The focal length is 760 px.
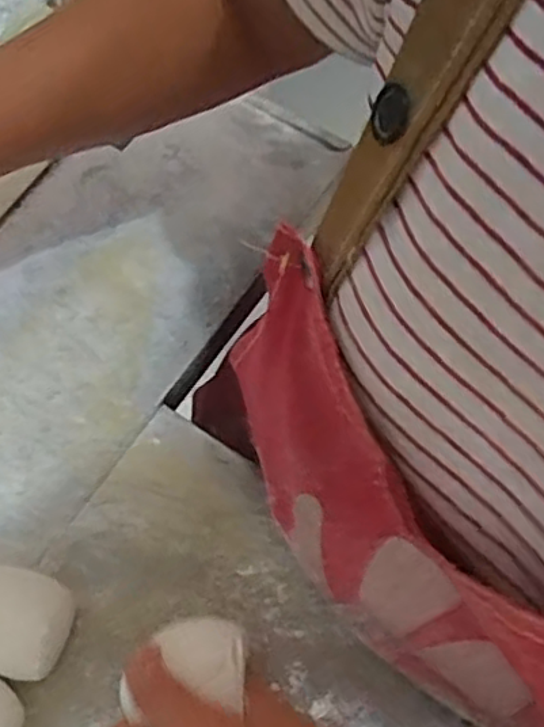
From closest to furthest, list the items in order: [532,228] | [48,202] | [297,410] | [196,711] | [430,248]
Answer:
[532,228] < [430,248] < [196,711] < [297,410] < [48,202]

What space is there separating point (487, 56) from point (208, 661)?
0.27 m

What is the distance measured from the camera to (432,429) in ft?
0.96

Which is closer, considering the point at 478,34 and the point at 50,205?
the point at 478,34

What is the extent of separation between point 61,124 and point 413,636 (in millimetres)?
321

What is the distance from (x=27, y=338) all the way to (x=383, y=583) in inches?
10.64

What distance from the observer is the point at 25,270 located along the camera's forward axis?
0.50 meters

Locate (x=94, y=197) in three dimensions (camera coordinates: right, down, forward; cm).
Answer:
(-12.3, -11.3, 53.0)

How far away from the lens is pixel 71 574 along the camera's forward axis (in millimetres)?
412

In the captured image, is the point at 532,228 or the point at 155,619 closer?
the point at 532,228

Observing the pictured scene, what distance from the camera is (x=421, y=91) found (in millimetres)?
273

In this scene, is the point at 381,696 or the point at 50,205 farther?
the point at 50,205

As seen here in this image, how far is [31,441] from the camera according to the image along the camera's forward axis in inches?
17.62

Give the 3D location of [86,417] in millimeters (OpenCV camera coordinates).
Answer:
(-115, 33, 458)

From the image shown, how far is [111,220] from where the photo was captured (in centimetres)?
52.2

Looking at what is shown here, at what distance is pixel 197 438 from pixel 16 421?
0.366 feet

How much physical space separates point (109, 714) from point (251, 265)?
0.29 m

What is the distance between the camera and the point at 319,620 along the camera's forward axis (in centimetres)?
42.0

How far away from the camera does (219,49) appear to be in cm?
42.8

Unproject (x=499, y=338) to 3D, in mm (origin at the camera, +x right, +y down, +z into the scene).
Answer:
(76, -7, 267)

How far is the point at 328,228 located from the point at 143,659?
21.4cm

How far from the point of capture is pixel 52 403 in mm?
459

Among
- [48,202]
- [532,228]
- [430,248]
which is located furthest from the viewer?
[48,202]
